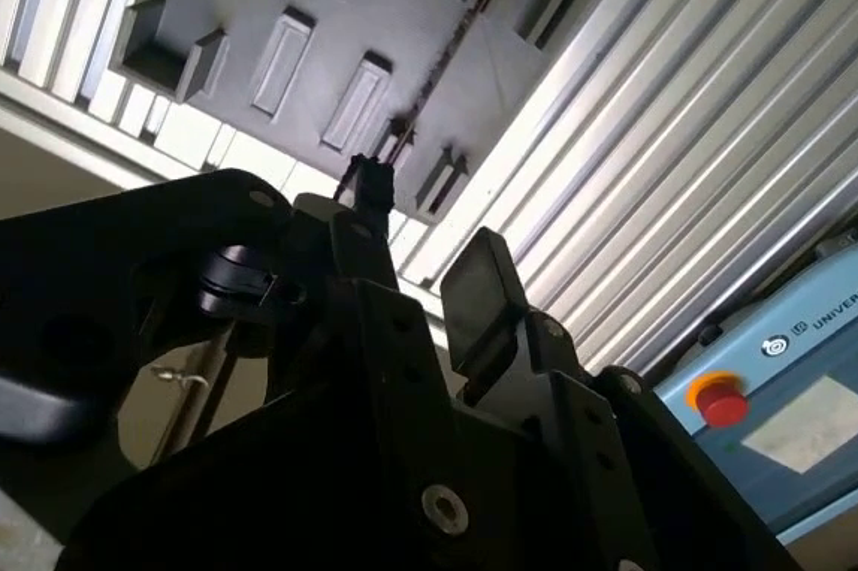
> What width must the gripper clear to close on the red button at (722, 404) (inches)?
Approximately 1.1 inches.
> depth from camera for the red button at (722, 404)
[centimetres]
That's 37.7 centimetres.
